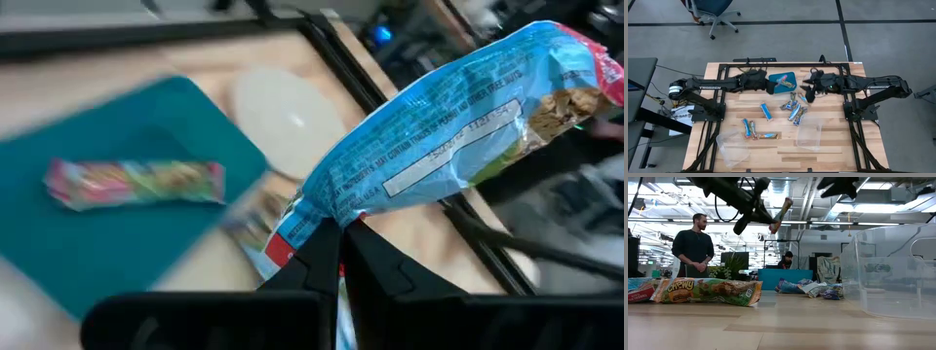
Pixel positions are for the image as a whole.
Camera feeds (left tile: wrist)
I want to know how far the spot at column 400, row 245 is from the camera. 0.470 m
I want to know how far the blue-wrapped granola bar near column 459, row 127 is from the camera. 0.099 m
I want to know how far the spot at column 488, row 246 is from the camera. 0.603 m
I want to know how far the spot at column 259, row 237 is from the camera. 0.304 m
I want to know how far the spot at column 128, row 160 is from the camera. 0.284 m
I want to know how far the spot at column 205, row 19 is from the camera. 0.429 m
